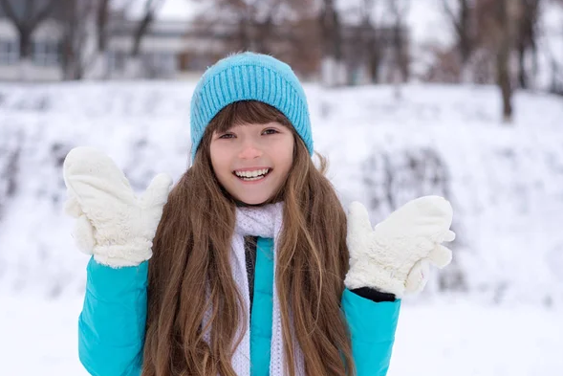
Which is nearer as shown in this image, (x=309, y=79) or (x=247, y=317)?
(x=247, y=317)

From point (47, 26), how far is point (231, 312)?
84.7 feet

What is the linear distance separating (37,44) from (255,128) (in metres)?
31.5

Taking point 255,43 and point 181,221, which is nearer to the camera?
point 181,221

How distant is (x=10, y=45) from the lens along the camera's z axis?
2945 cm

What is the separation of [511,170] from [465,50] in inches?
426

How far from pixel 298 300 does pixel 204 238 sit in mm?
308

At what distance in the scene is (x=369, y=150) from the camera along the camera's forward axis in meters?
6.18

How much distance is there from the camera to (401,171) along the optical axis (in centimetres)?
594

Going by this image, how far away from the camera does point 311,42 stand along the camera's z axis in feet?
74.6

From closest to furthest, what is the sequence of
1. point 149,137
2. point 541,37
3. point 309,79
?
point 149,137 → point 541,37 → point 309,79

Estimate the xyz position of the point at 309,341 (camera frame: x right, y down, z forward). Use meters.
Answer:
(0.07, 0.40, 1.47)

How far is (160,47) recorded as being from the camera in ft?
116

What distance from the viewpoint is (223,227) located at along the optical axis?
5.06 feet

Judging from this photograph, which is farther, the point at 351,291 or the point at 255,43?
the point at 255,43

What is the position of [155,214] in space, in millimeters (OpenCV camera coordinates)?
(-333, 71, 1471)

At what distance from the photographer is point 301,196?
63.3 inches

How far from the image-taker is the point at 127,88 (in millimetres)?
10205

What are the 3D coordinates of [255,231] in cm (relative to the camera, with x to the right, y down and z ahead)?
(-7, 12, 156)

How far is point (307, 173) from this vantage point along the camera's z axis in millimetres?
1633

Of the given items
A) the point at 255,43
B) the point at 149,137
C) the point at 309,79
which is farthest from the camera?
the point at 309,79

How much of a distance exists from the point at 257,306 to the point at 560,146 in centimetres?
606

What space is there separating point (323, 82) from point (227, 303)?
40.9ft
